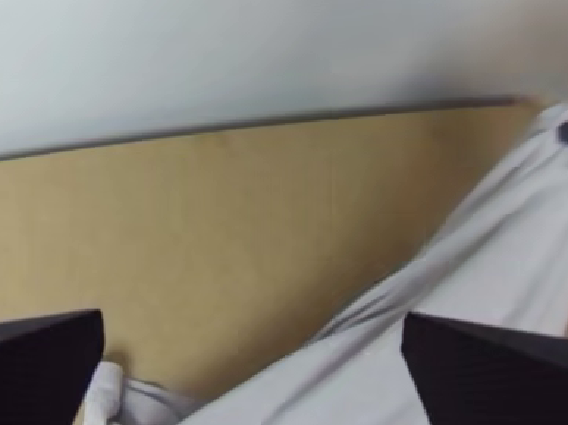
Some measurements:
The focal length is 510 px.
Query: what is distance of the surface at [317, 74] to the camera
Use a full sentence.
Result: The distance from the camera to the surface at [317, 74] is 58.3 centimetres.
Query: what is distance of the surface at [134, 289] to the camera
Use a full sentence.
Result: The distance from the camera to the surface at [134, 289] is 42.5 centimetres.
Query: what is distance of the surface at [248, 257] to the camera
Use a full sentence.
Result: The distance from the camera to the surface at [248, 257] is 47.8 centimetres.
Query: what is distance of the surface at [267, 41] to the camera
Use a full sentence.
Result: The distance from the camera to the surface at [267, 41] is 50.6 centimetres.
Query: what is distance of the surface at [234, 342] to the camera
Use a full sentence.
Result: The distance from the camera to the surface at [234, 342] is 42.7 centimetres.
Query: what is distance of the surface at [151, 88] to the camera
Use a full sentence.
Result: The distance from the camera to the surface at [151, 88] is 49.1 centimetres.
